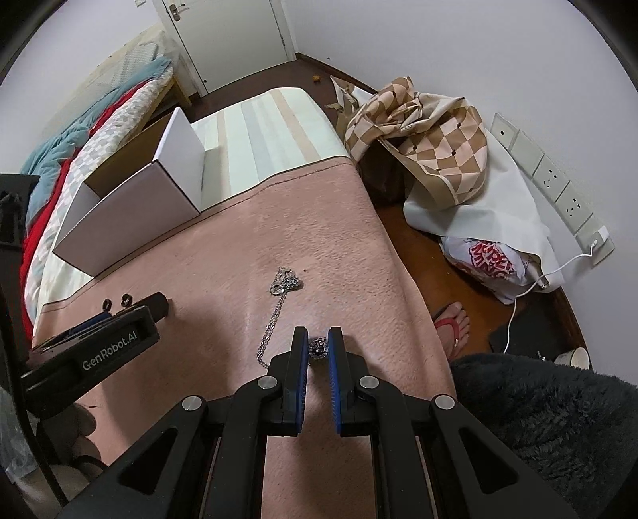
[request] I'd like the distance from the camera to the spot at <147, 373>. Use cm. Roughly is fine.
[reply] 14 cm.
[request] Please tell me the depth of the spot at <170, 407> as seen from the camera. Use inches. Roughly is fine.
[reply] I'd estimate 5 in.
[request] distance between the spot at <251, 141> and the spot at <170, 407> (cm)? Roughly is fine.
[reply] That's roughly 26 cm.
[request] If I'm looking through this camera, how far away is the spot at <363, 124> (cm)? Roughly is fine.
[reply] About 48 cm from the camera.
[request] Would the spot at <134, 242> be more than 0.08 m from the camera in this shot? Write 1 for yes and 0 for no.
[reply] 1
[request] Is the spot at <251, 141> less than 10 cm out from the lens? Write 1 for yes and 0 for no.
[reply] 0
